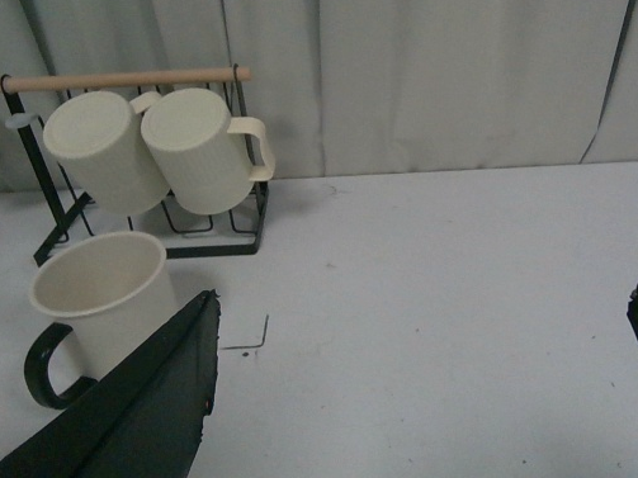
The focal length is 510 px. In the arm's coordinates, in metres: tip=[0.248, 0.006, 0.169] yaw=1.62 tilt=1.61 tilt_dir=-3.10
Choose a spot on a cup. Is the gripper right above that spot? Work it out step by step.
Cup: at (107, 290)
Where the gripper would land: below the image
Gap right in the image: about -0.232 m
Gap up in the image: about 0.254 m
Image right, in the arm's axes = (cos(yaw), sin(yaw)) = (cos(1.62), sin(1.62)) = (-0.049, 0.999)
Image up, in the arm's axes = (-sin(yaw), cos(yaw)) = (-0.999, -0.049)
Move = gap right * image right + gap up * image up = -0.232 * (-0.049, 0.999) + 0.254 * (-0.999, -0.049) = (-0.242, -0.244) m
New position = tip + move = (0.248, 0.006) + (-0.242, -0.244) = (0.006, -0.238) m
Length of the move = sqrt((-0.242)^2 + (-0.244)^2) = 0.344 m
Lined up (within 0.02 m)? 0.344 >= 0.02, so no
